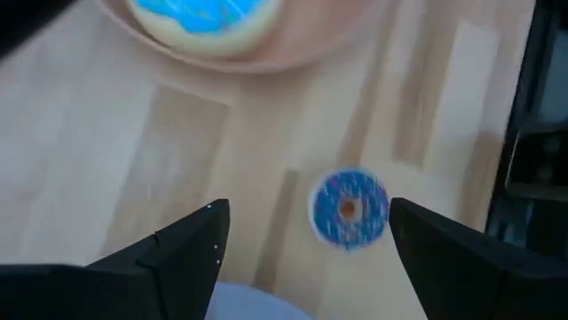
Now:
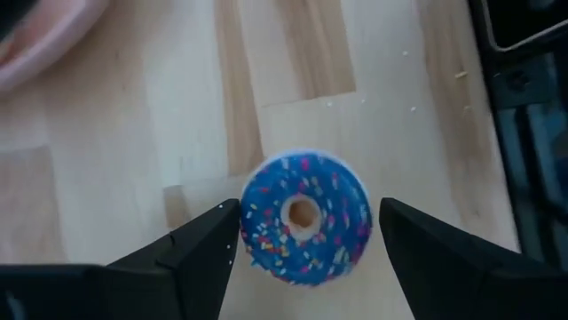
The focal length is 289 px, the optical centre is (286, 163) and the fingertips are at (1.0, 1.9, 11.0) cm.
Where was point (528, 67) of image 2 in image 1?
[516, 204]
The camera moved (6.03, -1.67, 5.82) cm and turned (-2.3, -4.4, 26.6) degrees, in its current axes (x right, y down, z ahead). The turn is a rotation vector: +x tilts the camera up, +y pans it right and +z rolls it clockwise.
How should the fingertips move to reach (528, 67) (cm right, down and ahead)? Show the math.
In image 1: (516, 204)
Lens distortion: small, but the point shifts too little to triangulate reliably
Depth ~ 10.1 cm
Right of the camera = (x - centre x) * depth / focal length = (528 - 286) * 10.1 / 289 = 8.5 cm
Down from the camera = (y - centre y) * depth / focal length = (67 - 163) * 10.1 / 289 = -3.4 cm
From the fingertips = (right, down, depth) - fingertips = (8.5, -3.4, 10.1) - (1.0, 1.9, 11.0) = (7.5, -5.3, -0.9) cm
If I closed now, would that point be between the fingertips? no
